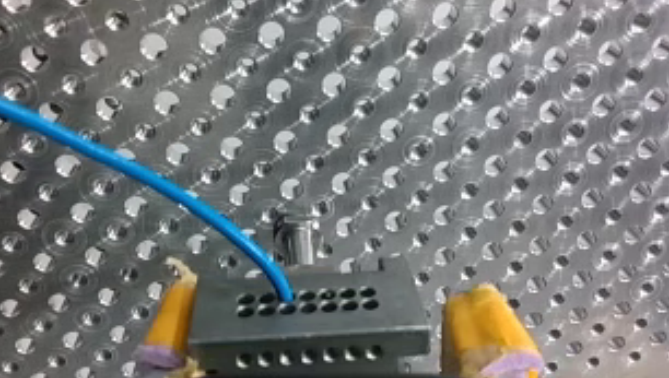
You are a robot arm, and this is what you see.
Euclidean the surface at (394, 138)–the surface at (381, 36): 41 mm
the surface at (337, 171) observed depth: 261 mm
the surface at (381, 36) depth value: 239 mm
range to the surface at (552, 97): 258 mm
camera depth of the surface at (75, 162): 245 mm
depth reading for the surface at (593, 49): 251 mm
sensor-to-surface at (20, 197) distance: 247 mm
